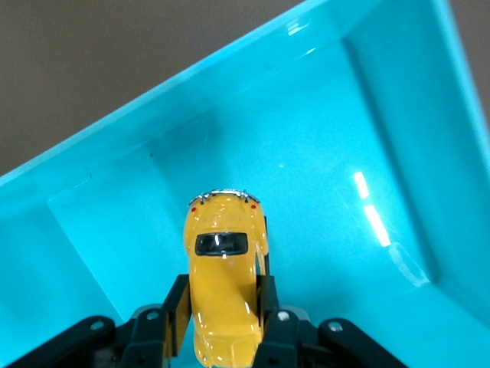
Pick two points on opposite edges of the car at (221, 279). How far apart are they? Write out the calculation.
Physical size ≈ 3.4 cm
Opposite edges: (189, 282), (256, 276)
Size in pixels = √((256 - 189)² + (282 - 276)²) = 67 px
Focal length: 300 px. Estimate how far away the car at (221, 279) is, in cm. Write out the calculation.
Depth = focal length · physical size / size in pixels = 300 · 3.4 / 67 = 15.2 cm
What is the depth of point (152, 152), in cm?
25.0
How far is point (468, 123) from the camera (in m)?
0.139
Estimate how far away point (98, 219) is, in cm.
27.0
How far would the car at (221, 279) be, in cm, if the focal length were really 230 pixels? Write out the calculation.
Depth = focal length · physical size / size in pixels = 230 · 3.4 / 67 = 11.7 cm
